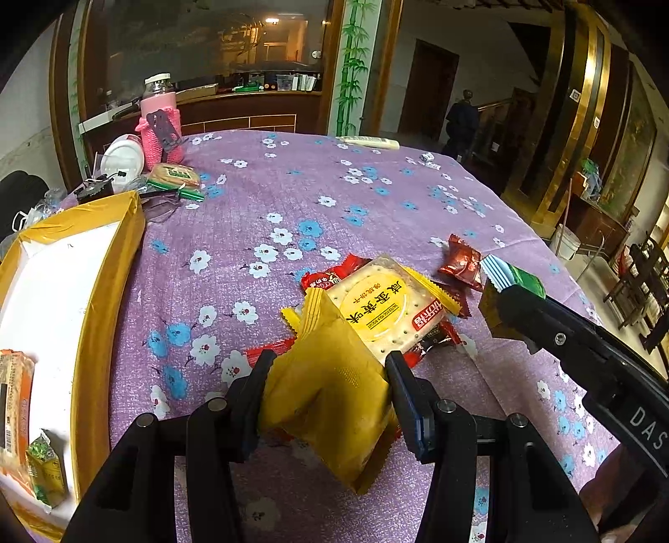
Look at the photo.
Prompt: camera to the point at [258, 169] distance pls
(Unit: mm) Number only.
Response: 357

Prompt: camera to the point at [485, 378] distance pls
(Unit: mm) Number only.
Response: 164

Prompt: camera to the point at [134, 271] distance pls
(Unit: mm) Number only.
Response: 190

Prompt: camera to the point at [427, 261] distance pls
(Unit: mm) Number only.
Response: 255

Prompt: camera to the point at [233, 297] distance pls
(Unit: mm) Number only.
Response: 188

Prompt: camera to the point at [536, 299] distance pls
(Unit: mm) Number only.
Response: 87

